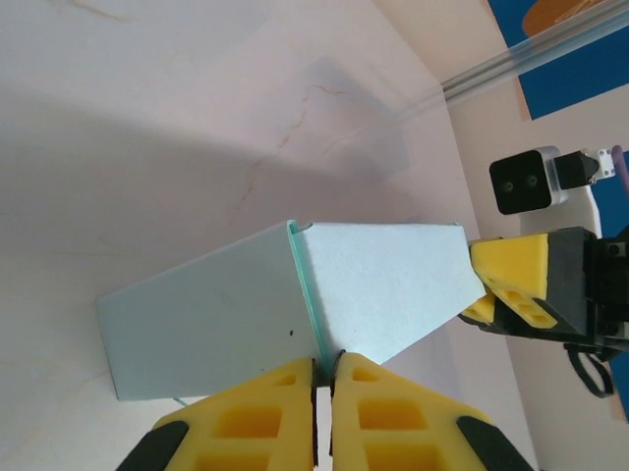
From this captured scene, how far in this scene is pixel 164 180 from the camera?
18.6 centimetres

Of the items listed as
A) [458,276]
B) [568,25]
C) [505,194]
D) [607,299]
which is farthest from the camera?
[568,25]

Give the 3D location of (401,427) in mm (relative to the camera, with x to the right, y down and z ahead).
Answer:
(16, 36, 72)

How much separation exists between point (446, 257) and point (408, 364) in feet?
0.629

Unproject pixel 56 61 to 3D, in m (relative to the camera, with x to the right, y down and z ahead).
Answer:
(-0.108, -0.072, 0.159)

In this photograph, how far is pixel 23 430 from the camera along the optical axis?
0.120 metres

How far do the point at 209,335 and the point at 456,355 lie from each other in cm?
37.7

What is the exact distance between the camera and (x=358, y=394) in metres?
0.072

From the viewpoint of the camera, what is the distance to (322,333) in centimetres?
9.1

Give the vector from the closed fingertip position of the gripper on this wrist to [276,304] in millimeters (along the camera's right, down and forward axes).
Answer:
(-11, -18, 2)

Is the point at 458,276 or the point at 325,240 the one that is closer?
the point at 325,240

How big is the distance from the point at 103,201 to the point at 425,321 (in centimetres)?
13.5

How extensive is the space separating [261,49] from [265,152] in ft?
0.288

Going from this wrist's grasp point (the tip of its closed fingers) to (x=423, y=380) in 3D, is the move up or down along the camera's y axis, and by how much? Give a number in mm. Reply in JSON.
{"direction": "down", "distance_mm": 95}

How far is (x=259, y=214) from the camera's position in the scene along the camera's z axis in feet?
0.765

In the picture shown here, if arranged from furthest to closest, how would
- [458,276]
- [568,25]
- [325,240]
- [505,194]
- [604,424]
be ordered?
[568,25] → [604,424] → [505,194] → [458,276] → [325,240]

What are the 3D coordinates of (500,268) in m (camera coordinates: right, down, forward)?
(0.096, 0.017, 0.199)

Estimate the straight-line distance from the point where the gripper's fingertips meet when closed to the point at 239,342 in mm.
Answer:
25

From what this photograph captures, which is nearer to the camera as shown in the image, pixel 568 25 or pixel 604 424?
pixel 604 424

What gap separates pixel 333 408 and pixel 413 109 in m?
0.533

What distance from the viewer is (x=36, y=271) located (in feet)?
0.439

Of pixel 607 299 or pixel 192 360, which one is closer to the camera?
pixel 192 360

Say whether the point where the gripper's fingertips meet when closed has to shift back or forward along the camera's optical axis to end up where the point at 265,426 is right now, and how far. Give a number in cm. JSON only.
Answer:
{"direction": "back", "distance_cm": 2.0}

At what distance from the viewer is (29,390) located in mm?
123

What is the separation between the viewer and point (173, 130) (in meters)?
0.198

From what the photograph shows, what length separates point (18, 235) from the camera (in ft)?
0.434

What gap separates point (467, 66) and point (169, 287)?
0.799 metres
